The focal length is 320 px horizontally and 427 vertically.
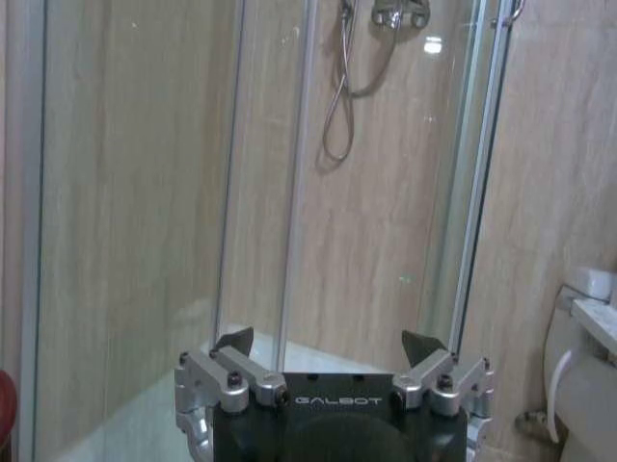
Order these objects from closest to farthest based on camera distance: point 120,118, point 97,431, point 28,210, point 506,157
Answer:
1. point 28,210
2. point 120,118
3. point 97,431
4. point 506,157

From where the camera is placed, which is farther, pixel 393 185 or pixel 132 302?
pixel 393 185

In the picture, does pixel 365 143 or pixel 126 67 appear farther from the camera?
pixel 365 143

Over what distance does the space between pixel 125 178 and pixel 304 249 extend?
729 mm

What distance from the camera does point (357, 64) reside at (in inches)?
47.79

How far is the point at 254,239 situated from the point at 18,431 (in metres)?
0.534

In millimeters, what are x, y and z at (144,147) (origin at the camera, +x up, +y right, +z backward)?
(128, -346, -630)

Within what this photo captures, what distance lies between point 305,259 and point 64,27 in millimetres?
898

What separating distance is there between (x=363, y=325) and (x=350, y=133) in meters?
0.568

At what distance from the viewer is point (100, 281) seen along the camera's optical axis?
664 mm

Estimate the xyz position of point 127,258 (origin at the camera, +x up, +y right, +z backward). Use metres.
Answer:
(-0.042, -0.408, -0.677)

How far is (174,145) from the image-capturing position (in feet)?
2.075

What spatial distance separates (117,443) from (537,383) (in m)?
1.326

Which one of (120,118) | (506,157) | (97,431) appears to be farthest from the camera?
(506,157)

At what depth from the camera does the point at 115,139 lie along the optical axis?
2.084 ft

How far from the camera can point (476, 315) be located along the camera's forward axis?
1.165 meters

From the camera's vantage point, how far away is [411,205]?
1.196 m

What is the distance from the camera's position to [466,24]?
1.137 metres

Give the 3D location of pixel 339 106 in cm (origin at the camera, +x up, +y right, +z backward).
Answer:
(37.1, 9.2, -123.3)

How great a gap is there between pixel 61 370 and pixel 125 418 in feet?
0.674

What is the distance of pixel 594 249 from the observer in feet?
3.579

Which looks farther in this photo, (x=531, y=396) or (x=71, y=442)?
(x=531, y=396)

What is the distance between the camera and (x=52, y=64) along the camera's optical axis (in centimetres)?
54.5
